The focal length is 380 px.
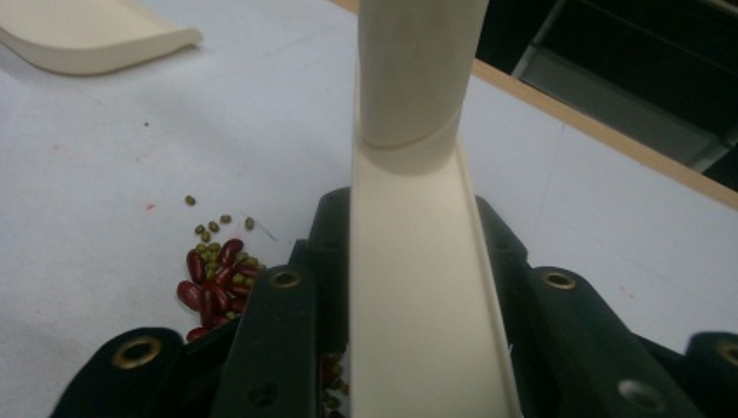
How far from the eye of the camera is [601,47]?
138.0 centimetres

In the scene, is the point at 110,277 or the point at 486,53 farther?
the point at 486,53

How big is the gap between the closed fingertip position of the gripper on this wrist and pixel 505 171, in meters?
0.20

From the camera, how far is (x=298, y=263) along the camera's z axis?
8.4 cm

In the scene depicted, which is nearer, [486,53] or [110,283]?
[110,283]

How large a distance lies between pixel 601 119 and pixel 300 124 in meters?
1.64

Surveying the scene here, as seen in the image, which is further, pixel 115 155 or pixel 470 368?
pixel 115 155

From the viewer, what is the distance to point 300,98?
0.902 ft

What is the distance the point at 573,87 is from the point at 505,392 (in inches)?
67.92

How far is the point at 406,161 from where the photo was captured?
0.10 m

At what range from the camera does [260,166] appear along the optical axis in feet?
0.72

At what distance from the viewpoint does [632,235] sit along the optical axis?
0.28 meters

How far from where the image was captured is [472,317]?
0.235ft

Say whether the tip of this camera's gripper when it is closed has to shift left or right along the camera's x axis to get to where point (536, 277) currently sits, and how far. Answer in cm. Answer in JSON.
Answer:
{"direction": "right", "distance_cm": 2.3}

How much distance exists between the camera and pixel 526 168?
0.972 ft

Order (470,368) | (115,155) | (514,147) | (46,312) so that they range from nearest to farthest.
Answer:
(470,368), (46,312), (115,155), (514,147)

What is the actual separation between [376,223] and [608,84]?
5.582 ft

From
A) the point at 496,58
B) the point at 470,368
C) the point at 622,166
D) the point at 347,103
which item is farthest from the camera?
the point at 496,58

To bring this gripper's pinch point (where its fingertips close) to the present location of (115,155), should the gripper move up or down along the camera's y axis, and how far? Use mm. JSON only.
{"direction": "up", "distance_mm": 34}

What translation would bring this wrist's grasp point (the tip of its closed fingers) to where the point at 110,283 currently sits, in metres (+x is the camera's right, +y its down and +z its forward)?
(-0.113, 0.024, 0.040)

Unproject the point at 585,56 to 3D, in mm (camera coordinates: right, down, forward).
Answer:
(822, -575, 1421)

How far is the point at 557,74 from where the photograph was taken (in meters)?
1.50

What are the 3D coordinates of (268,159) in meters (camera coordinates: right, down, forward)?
(-0.059, -0.029, 0.224)

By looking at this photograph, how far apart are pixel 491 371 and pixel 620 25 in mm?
1657

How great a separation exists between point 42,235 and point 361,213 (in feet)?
0.50

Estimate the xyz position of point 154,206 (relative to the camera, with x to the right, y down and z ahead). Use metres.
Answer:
(-0.103, -0.001, 0.181)

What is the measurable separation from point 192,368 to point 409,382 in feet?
0.12
